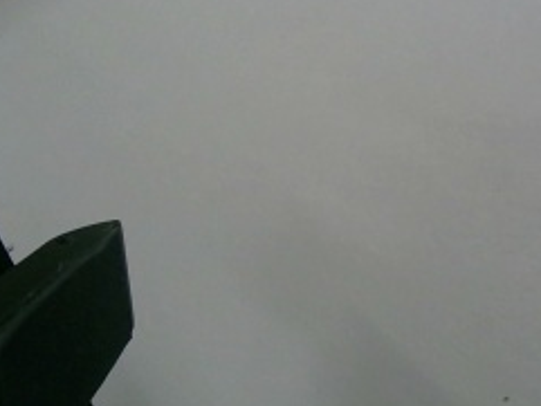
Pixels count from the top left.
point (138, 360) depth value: 190 millimeters
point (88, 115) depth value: 275 millimeters
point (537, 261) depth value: 171 millimeters
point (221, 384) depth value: 177 millimeters
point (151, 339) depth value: 193 millimeters
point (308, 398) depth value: 166 millimeters
